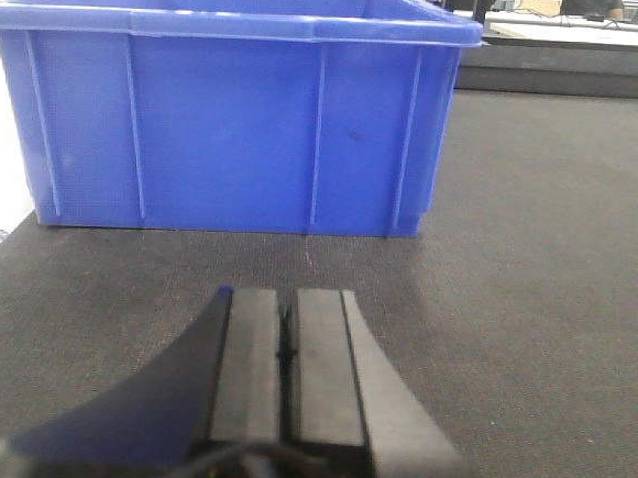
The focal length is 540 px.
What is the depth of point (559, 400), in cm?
29.0
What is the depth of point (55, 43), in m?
0.364
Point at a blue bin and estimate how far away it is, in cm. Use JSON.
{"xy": [232, 102], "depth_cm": 39.0}
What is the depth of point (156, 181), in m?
0.416
